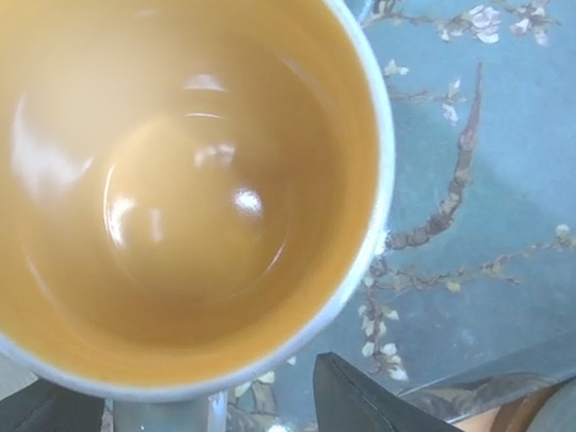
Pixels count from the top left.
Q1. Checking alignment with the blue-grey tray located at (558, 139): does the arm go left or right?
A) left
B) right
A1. B

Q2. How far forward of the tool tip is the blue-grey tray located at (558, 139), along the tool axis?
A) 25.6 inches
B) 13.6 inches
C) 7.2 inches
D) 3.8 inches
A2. D

